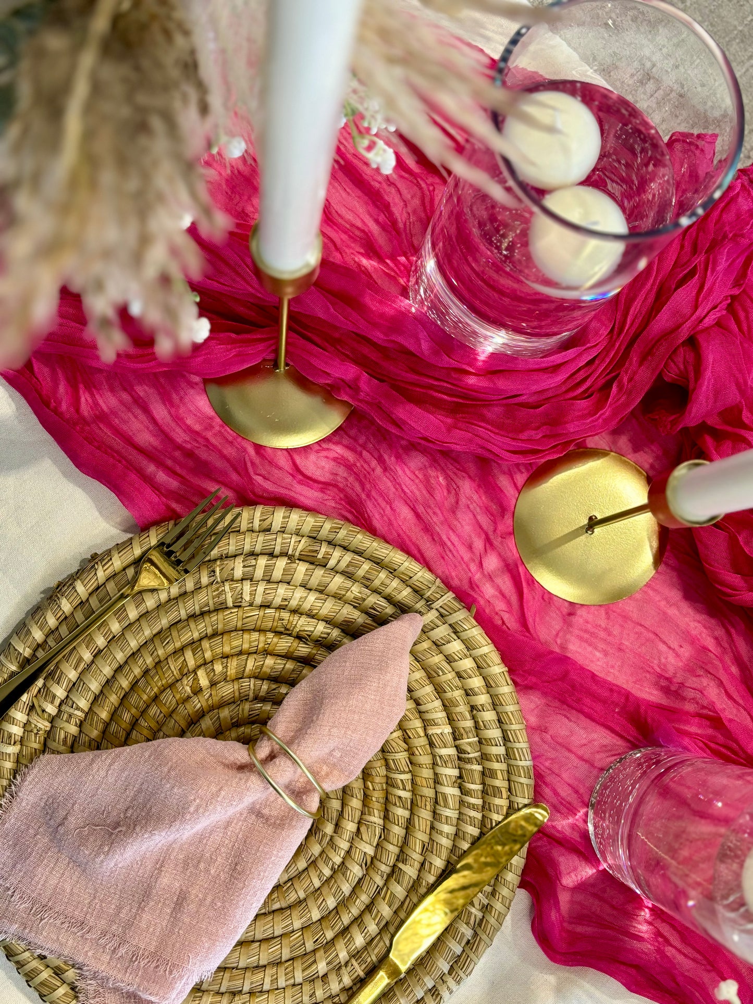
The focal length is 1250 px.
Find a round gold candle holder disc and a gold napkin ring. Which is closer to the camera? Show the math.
Round gold candle holder disc: at (568, 520), depth ≈ 70.1 cm
Gold napkin ring: at (297, 764), depth ≈ 61.0 cm
Depths: 61.0 < 70.1
Closer: gold napkin ring
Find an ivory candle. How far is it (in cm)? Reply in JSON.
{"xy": [573, 245], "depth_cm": 54.7}
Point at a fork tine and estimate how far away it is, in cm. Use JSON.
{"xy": [213, 543], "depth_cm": 63.9}
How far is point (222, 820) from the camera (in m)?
0.612
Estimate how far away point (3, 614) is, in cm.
67.2
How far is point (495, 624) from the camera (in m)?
0.688
